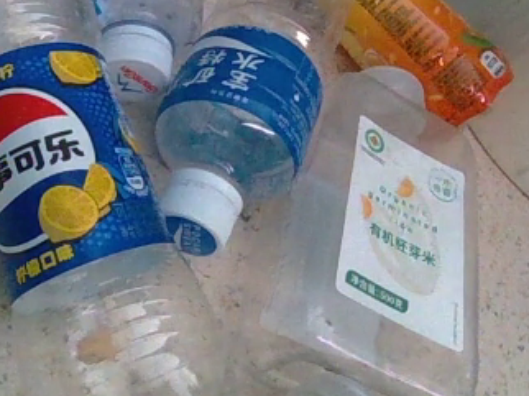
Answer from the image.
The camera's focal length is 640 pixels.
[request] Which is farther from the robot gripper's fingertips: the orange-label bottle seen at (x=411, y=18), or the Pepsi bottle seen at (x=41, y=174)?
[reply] the orange-label bottle
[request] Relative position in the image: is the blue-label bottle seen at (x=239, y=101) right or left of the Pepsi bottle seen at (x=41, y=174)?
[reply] right
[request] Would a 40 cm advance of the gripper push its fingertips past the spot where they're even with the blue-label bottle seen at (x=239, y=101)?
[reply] yes
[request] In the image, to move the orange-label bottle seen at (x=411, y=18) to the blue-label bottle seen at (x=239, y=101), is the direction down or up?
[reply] down
